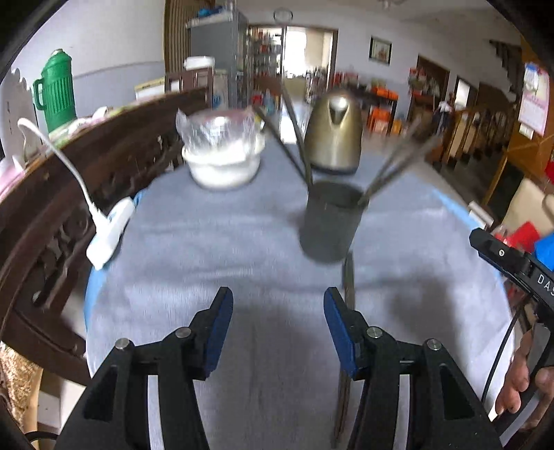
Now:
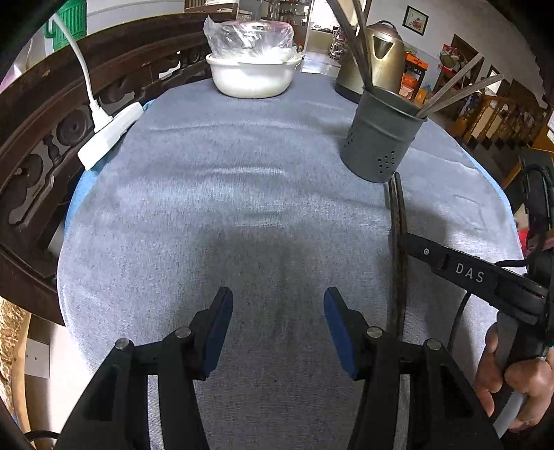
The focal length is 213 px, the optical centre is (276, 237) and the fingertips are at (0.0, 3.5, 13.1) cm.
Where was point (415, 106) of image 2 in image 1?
[359, 190]
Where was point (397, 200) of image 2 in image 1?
[348, 280]
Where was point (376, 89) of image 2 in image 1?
[320, 184]
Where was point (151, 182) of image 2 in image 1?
[152, 284]
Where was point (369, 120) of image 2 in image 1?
[316, 217]
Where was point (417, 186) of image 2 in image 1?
[372, 255]
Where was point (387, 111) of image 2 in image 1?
[330, 208]
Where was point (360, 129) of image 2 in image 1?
[309, 227]
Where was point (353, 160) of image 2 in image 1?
[309, 249]
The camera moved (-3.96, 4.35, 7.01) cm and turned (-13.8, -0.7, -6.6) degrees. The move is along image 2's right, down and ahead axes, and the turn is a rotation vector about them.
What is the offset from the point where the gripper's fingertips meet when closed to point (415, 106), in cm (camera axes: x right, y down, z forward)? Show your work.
In image 1: (359, 190)
Lens distortion: too large to triangulate
Depth by eye ≈ 17.9 cm
Right of the camera ≈ 16.8 cm
Down from the camera ≈ -15.9 cm
From the fingertips = (right, down, depth) − fingertips = (16.8, -15.9, 17.9) − (0.0, 3.5, 13.1) = (16.8, -19.4, 4.8) cm
Between the fingers? no
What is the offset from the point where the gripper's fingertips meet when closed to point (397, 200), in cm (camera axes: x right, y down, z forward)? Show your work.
In image 1: (348, 280)
Lens distortion: too large to triangulate
Depth by eye ≈ 21.1 cm
Right of the camera ≈ 13.7 cm
Down from the camera ≈ -4.2 cm
From the fingertips = (right, down, depth) − fingertips = (13.7, -4.2, 21.1) − (0.0, 3.5, 13.1) = (13.7, -7.7, 8.0) cm
Between the fingers? no
